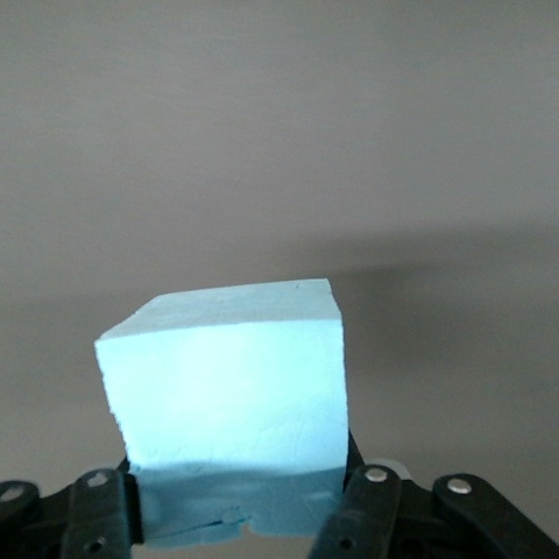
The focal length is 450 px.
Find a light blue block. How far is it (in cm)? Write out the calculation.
Pixel: (225, 379)
Edges: (118, 423), (345, 404)
Span in the image = √((345 - 118)² + (423 - 404)²) = 228 px
Physical span ≈ 6.0 cm
Distance = focal length · physical span / span in the image = 450 · 6.0 / 228 = 11.8 cm
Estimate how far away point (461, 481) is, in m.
0.109
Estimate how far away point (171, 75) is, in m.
0.316
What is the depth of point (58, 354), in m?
0.374
